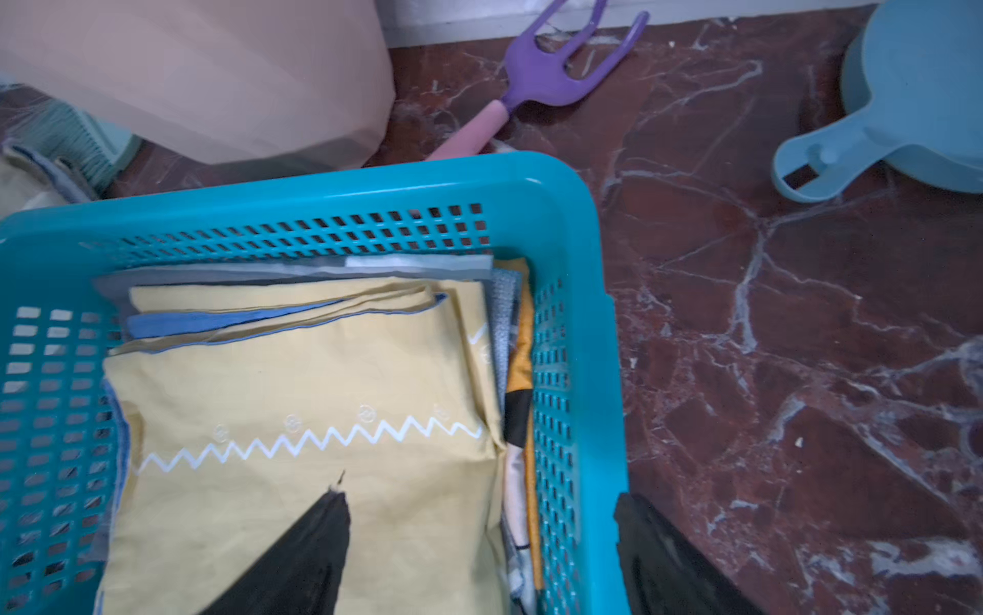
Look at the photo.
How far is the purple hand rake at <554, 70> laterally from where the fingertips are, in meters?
0.052 m right

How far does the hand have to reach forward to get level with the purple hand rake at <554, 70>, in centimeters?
24.9 cm

